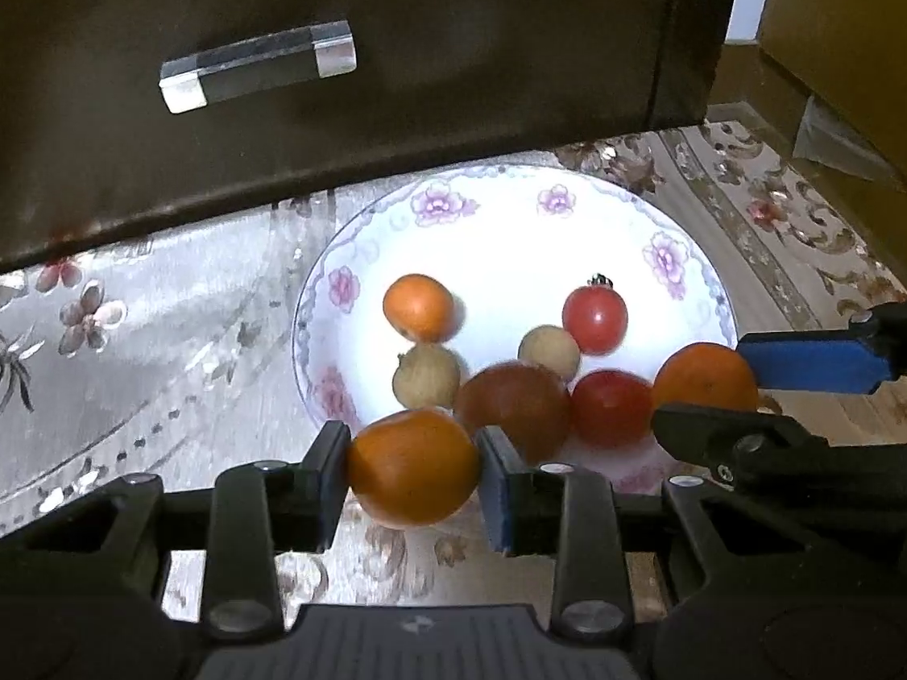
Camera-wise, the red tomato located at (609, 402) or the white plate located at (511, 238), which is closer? red tomato
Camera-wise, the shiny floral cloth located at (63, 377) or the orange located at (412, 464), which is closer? orange
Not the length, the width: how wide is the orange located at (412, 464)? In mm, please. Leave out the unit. 30
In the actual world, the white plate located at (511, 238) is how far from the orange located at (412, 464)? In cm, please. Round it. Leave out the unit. 18
